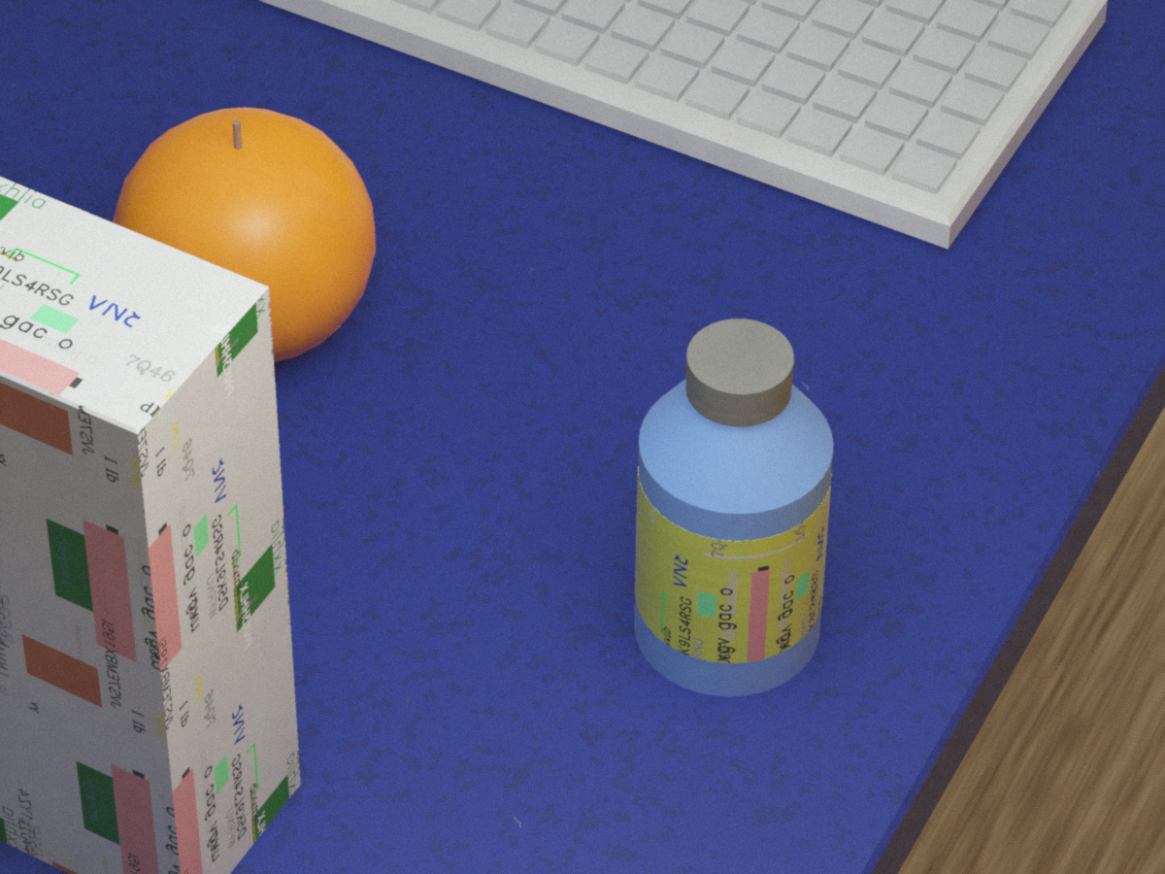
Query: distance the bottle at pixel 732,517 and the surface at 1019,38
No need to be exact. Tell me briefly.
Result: Roughly 30 cm.
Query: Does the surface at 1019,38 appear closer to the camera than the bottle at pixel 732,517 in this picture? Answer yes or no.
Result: no
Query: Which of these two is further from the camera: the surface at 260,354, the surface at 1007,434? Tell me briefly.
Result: Probably the surface at 1007,434.
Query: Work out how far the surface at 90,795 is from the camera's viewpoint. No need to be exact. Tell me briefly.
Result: Maybe 115 cm.
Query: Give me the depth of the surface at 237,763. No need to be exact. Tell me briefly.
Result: Around 116 cm.
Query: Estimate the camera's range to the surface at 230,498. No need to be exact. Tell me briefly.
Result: Close to 109 cm.
